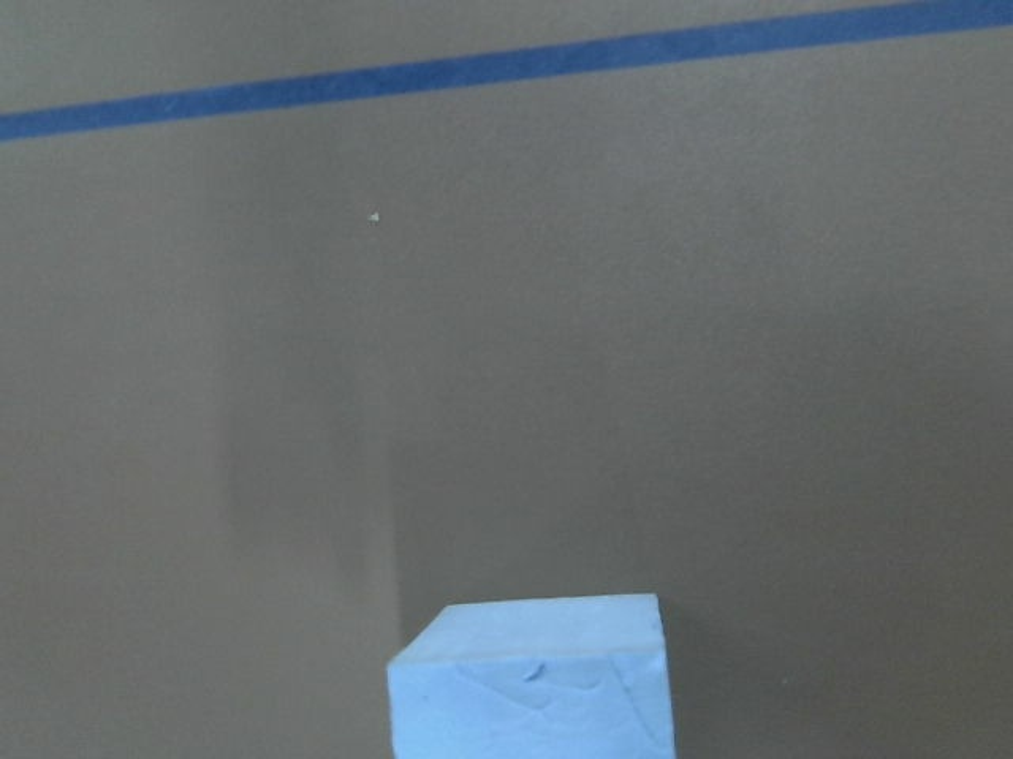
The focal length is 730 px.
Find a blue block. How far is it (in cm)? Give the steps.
Pixel: (546, 679)
Edges: (388, 676), (667, 676)
Apparent size = 667 - 388 = 279 px
Real size ~ 6.0 cm
Distance = focal length * real size / apparent size = 730 * 6.0 / 279 = 15.7 cm
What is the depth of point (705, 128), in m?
0.215
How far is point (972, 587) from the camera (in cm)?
19.8
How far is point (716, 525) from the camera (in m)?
0.209
